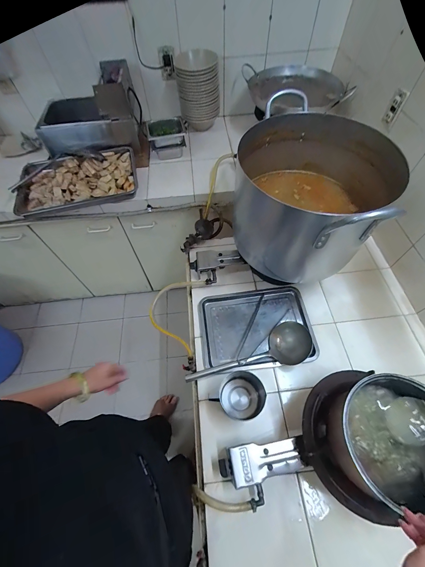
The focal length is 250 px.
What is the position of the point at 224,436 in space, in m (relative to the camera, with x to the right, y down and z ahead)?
(0.035, 0.447, 0.718)

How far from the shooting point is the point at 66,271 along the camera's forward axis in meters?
1.43

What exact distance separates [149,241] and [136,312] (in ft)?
1.91

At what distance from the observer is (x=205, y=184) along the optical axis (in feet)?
4.10

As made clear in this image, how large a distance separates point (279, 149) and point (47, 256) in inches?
49.32

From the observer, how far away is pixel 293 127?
73.1 cm

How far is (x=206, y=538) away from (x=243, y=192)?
3.006 ft

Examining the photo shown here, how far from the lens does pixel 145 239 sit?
1241 mm

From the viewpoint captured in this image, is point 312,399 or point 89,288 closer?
point 312,399

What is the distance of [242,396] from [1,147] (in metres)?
1.83

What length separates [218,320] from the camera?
2.909 feet

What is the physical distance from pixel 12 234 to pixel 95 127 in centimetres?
62.9

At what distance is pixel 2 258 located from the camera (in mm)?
1295

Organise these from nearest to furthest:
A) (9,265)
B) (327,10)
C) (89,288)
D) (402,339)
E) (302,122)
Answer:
(302,122)
(402,339)
(327,10)
(9,265)
(89,288)

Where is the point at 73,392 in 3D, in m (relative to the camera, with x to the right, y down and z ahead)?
(-0.308, 0.242, 0.542)

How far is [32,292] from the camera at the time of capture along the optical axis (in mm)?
1578

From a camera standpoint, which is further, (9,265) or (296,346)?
(9,265)

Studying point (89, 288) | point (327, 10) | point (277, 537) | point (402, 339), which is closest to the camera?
point (277, 537)

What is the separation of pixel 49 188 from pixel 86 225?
243 millimetres

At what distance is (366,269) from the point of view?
0.97 metres

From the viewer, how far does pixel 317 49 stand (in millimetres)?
1069

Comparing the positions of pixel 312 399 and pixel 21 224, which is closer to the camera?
pixel 312 399

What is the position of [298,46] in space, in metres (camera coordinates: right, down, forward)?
(0.373, -1.026, 1.063)
